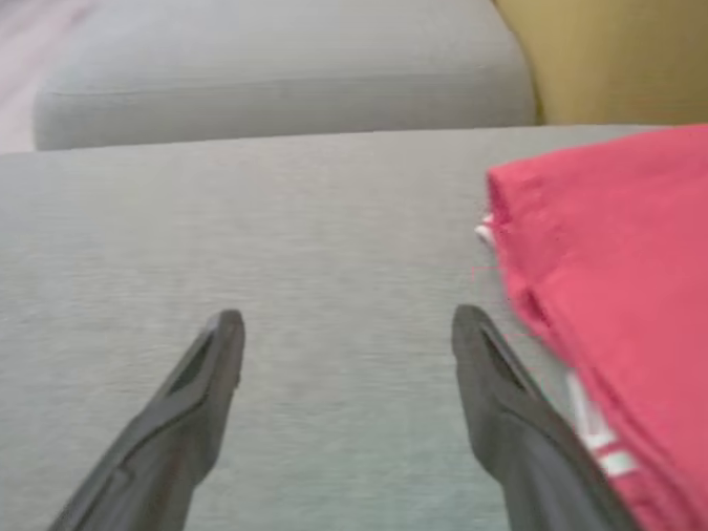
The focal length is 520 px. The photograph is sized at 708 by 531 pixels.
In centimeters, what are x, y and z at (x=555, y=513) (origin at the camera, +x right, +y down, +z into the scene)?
(2.6, 3.3, 6.7)

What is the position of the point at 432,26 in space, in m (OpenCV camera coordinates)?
(0.086, -0.262, 0.576)

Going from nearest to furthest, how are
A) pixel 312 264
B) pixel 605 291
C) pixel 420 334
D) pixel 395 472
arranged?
1. pixel 395 472
2. pixel 605 291
3. pixel 420 334
4. pixel 312 264

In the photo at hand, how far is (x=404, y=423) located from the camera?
187mm

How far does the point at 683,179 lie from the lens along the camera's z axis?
0.208m

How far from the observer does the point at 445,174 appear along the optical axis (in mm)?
315

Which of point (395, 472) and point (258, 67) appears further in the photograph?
point (258, 67)

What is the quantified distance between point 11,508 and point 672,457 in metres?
0.206

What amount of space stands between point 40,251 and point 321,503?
200mm

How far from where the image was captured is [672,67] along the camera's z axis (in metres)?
0.462

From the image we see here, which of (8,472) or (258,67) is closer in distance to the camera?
(8,472)

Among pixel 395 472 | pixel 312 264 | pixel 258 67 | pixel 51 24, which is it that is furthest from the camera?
pixel 51 24

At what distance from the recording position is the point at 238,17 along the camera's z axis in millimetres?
584

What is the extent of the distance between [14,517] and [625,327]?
0.218 metres

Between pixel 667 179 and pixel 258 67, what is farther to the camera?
pixel 258 67

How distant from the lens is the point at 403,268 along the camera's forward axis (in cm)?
24.7

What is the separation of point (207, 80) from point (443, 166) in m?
0.315

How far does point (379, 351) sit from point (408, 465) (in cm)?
4.9

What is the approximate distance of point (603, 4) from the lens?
0.467 metres

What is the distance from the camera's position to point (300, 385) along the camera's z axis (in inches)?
7.80

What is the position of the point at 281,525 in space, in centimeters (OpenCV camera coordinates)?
(-2.3, 8.3, 16.2)

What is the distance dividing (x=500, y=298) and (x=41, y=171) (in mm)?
300

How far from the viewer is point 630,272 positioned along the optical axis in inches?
7.73
